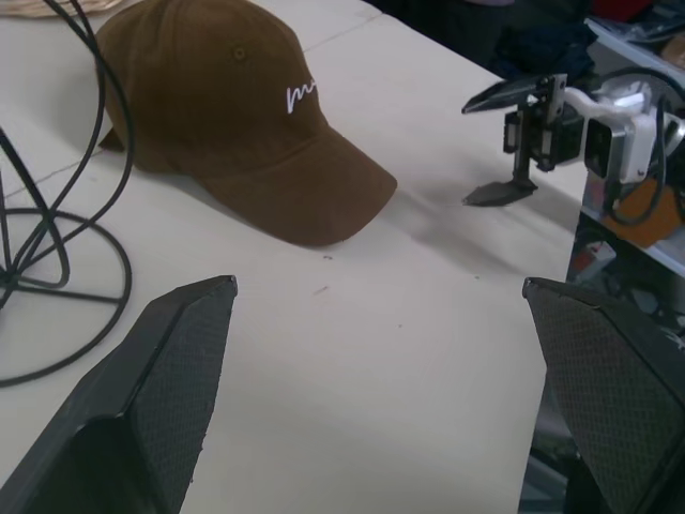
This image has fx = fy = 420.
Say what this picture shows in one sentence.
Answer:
A brown cap and some black cable lie on a white table, with two robot grippers in view.
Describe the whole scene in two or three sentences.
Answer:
A brown baseball cap with white stitched lettering rests on a white table, with loops of black cable to its left. The camera's own dark gripper fingers show at the lower corners, and another robot gripper reaches in from the right. Beyond the table edge there is a cluttered, darker area.
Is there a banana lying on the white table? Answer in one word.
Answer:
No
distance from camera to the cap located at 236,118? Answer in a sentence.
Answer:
As far as I can tell, the cap located at 236,118 is 0.303 metres from the camera.
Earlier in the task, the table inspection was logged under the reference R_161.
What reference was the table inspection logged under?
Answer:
R_161
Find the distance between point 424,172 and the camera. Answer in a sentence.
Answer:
Along the camera's viewing axis, point 424,172 is 0.432 metres out.
